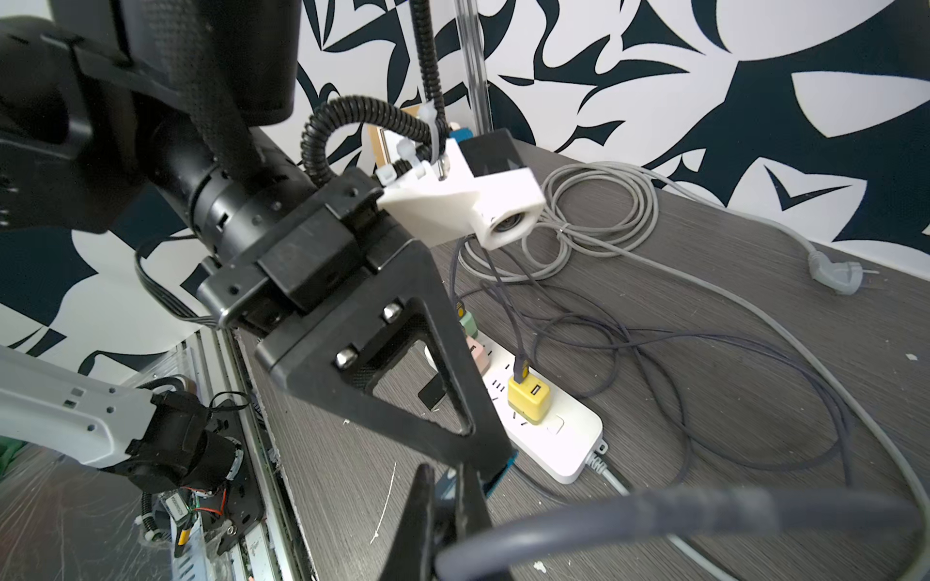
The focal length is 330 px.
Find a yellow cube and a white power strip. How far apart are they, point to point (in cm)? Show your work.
Yellow cube: at (531, 394), depth ~ 31.9 cm
White power strip: at (557, 442), depth ~ 32.7 cm
Difference in the image plane ~ 5.6 cm
Depth difference = 32.7 - 31.9 = 0.8 cm
Straight-line distance = sqrt(difference in the image plane**2 + depth difference**2) = sqrt(5.6**2 + 0.8**2) = 5.7 cm
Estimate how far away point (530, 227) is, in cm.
16.0
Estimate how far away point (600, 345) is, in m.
0.40
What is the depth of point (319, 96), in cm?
58.1
